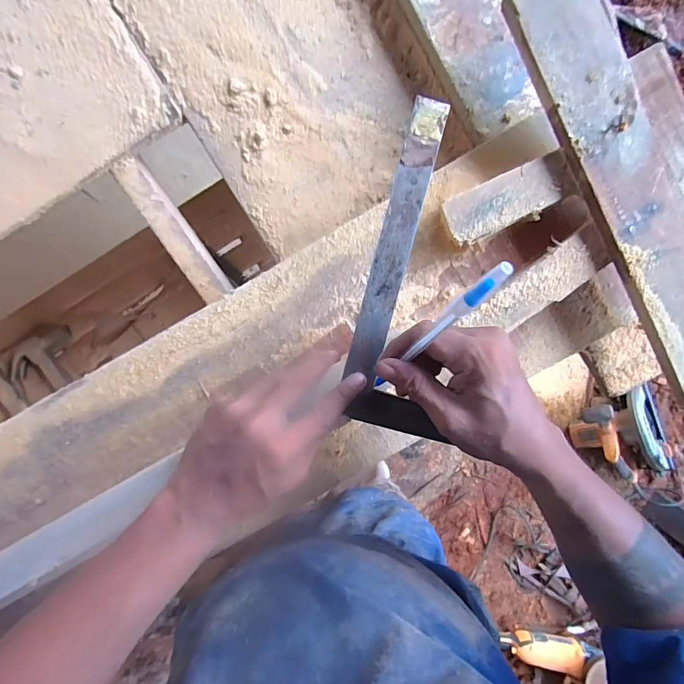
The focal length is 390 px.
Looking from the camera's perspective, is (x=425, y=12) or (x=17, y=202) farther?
(x=17, y=202)

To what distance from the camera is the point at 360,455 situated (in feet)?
1.314

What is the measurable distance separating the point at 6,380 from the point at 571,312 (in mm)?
970

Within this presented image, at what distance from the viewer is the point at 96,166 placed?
453mm

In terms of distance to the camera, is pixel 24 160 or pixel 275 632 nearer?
pixel 275 632

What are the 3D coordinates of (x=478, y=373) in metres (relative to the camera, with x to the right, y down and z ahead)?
(0.085, 0.020, 0.231)

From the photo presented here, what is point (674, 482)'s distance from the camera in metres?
1.112

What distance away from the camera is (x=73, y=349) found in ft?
2.641

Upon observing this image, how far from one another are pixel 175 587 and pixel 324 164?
0.403 meters

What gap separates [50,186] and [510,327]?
494mm

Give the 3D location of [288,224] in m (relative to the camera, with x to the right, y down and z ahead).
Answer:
(-0.055, -0.126, 0.442)

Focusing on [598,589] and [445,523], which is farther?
[445,523]

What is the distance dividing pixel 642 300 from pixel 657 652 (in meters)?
0.271

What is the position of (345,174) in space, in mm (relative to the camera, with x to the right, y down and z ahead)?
(8, -178, 433)

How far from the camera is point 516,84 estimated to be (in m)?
0.391

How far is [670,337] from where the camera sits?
0.327m

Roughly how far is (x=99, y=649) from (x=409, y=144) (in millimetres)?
388

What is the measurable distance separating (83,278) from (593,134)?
843 mm

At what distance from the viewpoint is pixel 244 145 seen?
438mm

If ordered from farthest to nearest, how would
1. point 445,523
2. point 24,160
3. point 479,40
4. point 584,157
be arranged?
point 445,523 → point 24,160 → point 479,40 → point 584,157

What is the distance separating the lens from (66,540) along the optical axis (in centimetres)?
33.5

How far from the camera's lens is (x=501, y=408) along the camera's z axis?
0.755 feet

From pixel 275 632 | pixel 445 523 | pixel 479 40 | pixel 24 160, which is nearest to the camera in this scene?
pixel 275 632
